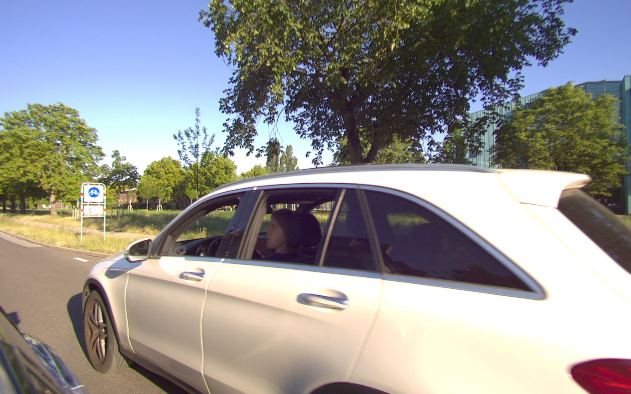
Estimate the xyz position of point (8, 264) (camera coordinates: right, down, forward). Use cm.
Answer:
(-757, 166, 820)

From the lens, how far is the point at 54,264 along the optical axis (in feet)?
26.3

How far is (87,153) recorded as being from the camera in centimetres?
3799

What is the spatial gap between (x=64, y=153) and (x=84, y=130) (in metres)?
3.18

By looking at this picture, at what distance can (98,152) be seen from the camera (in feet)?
122

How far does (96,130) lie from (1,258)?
113 feet

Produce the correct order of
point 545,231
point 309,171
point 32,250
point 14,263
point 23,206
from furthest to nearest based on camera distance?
1. point 23,206
2. point 32,250
3. point 14,263
4. point 545,231
5. point 309,171

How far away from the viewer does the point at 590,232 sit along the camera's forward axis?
6.25ft

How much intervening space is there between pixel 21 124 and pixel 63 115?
12.2ft

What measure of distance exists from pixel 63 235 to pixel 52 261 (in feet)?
23.9

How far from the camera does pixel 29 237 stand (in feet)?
48.9

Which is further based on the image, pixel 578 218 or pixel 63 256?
pixel 63 256

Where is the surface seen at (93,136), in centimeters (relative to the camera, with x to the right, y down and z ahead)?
(-2466, -653, 3730)

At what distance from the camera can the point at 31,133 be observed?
32.6 metres

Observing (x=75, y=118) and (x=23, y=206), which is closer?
(x=75, y=118)

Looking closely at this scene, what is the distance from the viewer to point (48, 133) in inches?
1356

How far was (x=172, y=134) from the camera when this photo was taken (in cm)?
1593

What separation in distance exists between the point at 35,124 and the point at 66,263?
3608 centimetres

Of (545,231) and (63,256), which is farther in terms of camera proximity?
(63,256)

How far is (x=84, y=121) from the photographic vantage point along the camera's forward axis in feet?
123

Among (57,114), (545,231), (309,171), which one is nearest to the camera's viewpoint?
(309,171)

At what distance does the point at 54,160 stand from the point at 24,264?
32.1m

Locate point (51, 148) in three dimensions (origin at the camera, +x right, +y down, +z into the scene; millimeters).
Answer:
(-26366, -4699, 33344)
